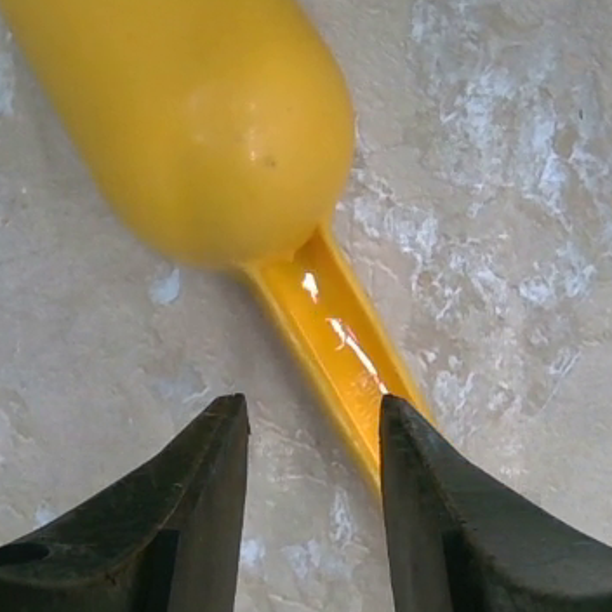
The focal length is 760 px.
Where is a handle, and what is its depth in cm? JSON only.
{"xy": [331, 327], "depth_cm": 18.6}
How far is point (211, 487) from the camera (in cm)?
9.9
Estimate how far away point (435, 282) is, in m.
0.20
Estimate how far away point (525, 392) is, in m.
0.21
